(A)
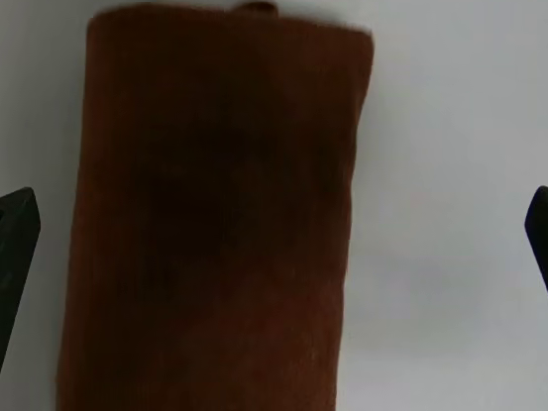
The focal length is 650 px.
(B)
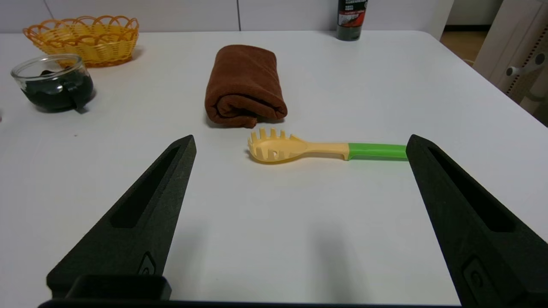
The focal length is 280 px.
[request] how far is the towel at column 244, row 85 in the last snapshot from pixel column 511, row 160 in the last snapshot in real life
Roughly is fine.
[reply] 11 in.
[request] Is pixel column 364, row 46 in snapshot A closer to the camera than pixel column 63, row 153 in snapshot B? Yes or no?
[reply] Yes.
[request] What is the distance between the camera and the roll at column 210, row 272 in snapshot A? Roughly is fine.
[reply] 7 in.
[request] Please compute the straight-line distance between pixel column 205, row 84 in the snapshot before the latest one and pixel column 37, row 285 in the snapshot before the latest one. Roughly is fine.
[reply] 4 in.
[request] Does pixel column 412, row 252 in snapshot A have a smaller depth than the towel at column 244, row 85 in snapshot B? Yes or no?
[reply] Yes.
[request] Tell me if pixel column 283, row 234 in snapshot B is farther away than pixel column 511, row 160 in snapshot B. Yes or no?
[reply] No.
